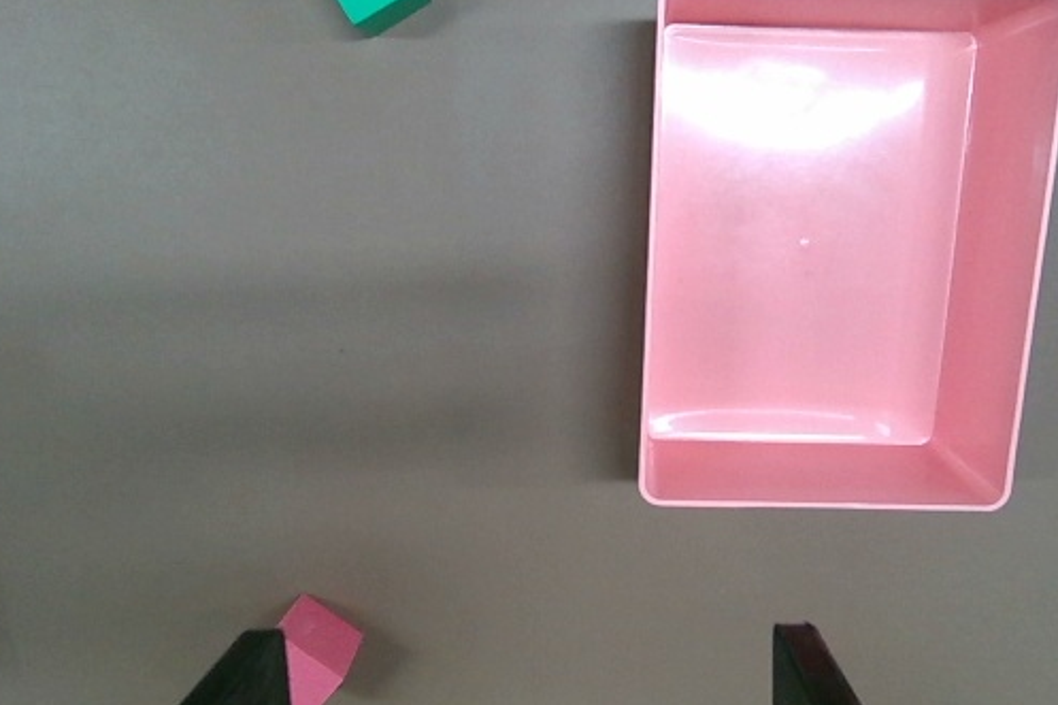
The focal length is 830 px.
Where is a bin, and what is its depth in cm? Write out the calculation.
Location: (1007, 250)
Edges: (650, 238), (1041, 254)
Size in the image = √((1041 − 650)² + (254 − 238)²) = 391 px
True size ≈ 25.3 cm
Distance = focal length × true size / size in the image = 830 × 25.3 / 391 = 53.7 cm
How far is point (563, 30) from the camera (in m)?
0.56
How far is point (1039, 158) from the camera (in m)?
0.50
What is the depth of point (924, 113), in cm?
57.6
